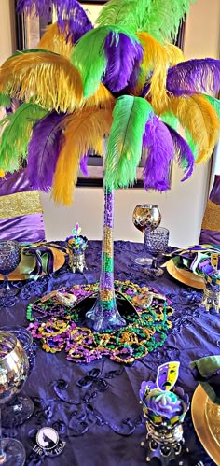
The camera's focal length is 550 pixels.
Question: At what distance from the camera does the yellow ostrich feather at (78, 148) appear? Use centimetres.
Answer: 142.5 cm

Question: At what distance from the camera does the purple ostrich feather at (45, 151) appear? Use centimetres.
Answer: 147.9 cm

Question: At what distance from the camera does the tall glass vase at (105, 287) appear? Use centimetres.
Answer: 157.7 cm

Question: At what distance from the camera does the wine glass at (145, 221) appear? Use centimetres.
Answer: 200.1 cm

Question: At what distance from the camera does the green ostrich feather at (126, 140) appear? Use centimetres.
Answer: 127.0 cm

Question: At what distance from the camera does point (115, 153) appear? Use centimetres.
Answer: 127.0 cm

